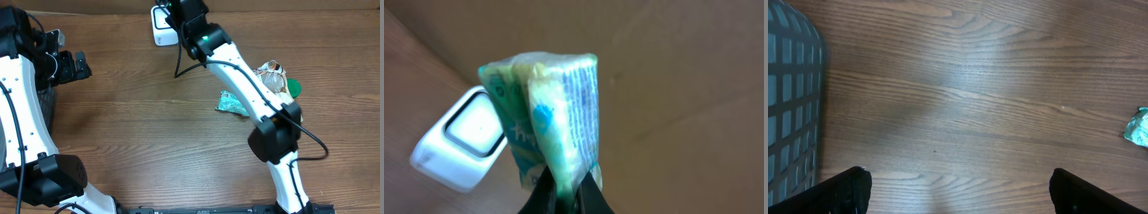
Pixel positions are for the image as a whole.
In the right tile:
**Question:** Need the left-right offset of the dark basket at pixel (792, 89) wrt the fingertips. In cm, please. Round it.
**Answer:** Left: 17 cm

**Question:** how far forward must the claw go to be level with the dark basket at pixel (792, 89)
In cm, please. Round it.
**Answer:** 11 cm

